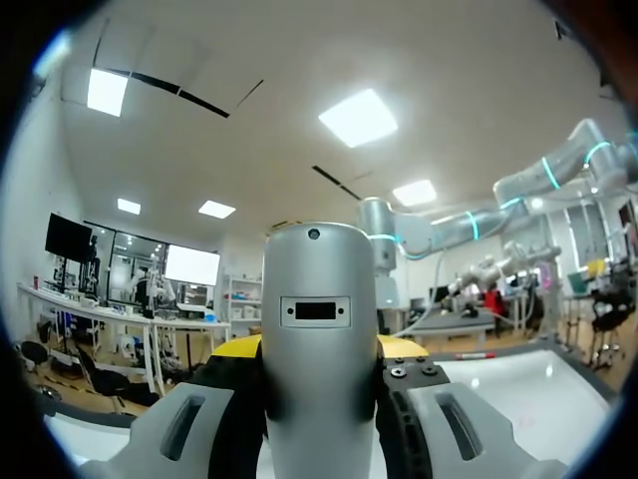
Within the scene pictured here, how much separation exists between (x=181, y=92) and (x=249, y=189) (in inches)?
75.56

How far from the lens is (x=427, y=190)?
303.1 centimetres

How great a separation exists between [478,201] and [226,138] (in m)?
4.320

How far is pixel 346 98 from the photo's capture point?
1.594 m

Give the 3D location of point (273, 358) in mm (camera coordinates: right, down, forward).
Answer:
(-19, 43, 72)

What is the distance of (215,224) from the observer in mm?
4188

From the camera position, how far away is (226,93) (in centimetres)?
139.0

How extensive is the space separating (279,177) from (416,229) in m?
2.634

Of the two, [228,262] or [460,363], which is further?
[228,262]

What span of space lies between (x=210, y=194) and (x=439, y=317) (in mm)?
3640

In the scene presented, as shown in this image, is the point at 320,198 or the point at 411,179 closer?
the point at 411,179

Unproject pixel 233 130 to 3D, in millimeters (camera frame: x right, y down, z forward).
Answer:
(-972, -1260, 1875)

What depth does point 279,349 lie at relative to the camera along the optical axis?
7.1 cm

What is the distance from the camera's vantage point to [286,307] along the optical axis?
7.3cm

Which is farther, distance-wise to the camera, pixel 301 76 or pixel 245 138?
pixel 245 138

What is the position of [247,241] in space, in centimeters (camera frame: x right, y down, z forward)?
(-195.5, -13.3, 517.5)

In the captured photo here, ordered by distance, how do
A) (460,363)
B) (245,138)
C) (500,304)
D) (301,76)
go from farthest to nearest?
(500,304), (245,138), (301,76), (460,363)

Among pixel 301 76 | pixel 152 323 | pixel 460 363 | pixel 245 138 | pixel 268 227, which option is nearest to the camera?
pixel 460 363

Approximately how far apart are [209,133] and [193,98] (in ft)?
1.769

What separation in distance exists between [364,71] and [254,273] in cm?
483.8

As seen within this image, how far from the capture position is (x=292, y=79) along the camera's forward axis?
1.364 meters

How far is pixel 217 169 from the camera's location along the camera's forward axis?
2.481 metres

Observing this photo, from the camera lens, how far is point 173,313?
1.527m
